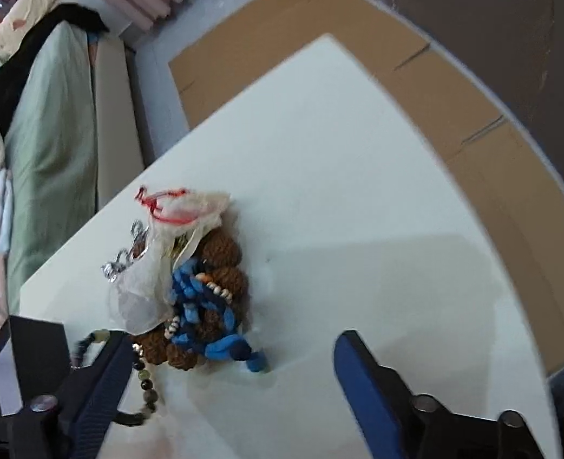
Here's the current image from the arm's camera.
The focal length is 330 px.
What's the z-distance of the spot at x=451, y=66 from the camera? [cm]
62.2 cm
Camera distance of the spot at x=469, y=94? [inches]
23.1 in
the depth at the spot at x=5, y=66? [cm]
75.8 cm
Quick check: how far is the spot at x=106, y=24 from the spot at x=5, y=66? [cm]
57.0 cm
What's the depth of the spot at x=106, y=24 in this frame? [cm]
116.2 cm
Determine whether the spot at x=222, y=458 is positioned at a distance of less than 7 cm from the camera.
No
